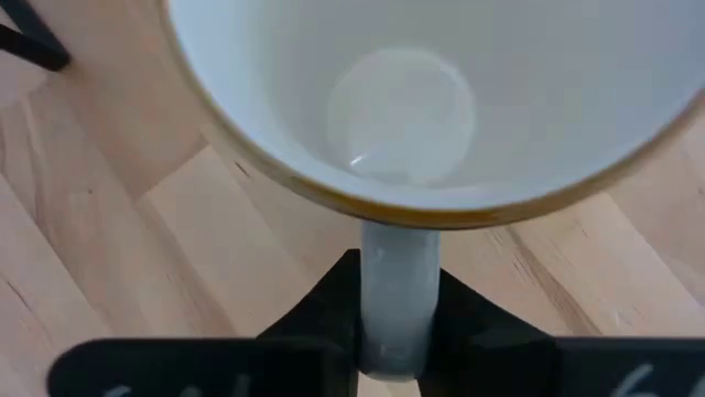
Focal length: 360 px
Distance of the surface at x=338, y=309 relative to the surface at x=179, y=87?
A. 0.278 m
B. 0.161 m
B
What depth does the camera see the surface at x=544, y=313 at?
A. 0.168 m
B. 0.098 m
A
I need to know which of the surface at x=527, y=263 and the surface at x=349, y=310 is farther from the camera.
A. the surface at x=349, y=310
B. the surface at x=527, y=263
B
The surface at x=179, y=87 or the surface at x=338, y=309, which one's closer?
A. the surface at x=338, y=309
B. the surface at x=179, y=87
A
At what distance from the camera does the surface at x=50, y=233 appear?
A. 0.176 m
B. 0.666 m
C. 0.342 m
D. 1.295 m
A
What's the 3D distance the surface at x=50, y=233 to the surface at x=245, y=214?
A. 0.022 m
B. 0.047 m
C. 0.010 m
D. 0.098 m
D
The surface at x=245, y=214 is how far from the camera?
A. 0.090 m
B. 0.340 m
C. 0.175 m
C
